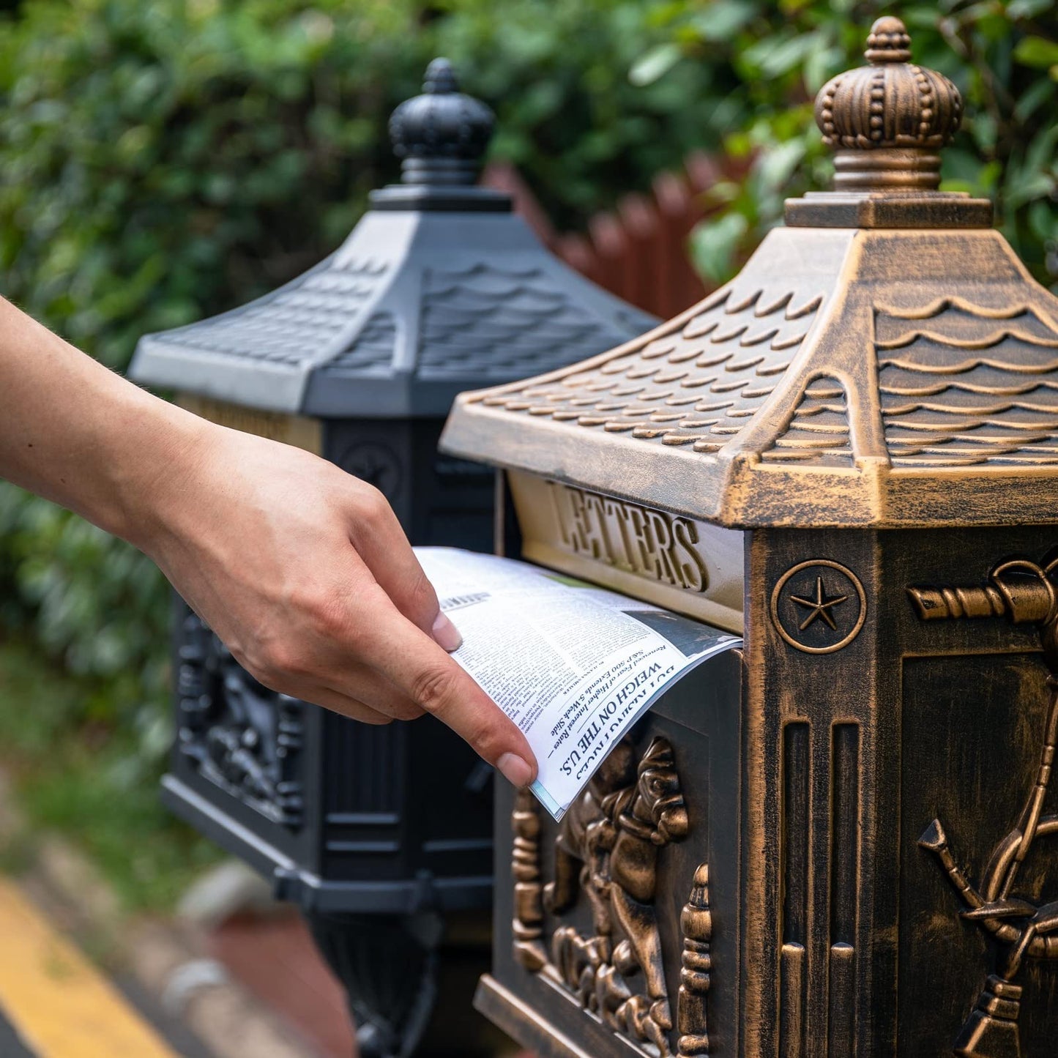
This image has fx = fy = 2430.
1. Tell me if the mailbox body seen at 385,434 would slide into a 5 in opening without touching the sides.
no
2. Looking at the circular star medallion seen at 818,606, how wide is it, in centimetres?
Probably around 4.0 cm.
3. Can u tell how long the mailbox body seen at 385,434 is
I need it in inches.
Best guess, 17.3 in.
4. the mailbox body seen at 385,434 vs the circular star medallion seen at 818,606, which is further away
The mailbox body, it's more distant.
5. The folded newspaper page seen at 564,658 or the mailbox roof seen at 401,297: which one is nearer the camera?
That would be the folded newspaper page.
